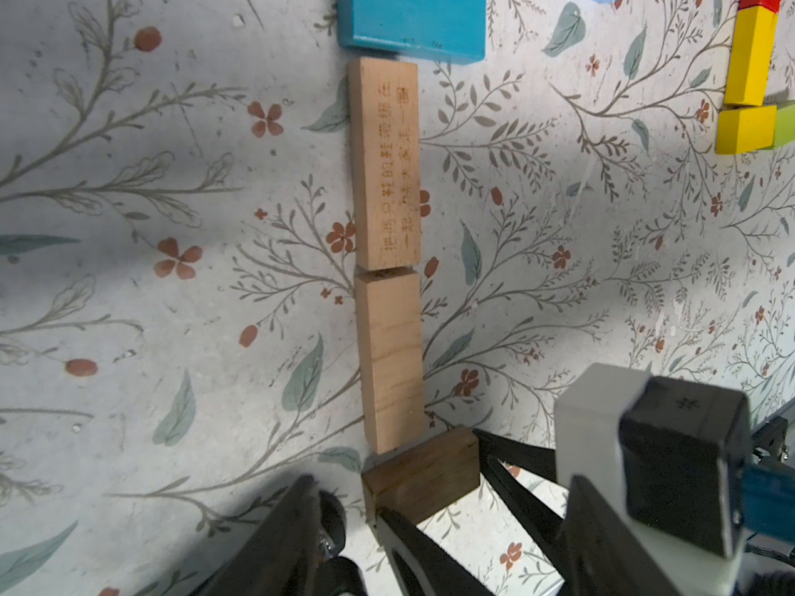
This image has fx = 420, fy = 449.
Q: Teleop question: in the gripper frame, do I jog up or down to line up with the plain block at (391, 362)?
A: down
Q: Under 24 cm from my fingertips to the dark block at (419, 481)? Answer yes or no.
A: yes
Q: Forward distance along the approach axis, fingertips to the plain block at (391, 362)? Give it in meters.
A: 0.080 m
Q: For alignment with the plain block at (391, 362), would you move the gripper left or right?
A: left
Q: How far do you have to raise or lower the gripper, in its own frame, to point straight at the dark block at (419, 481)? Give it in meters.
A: down 0.087 m
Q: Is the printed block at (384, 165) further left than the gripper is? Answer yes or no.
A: yes
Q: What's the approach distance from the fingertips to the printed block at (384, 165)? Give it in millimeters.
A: 98 mm
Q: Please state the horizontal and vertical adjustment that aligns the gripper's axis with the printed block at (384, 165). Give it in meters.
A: left 0.021 m, then up 0.045 m
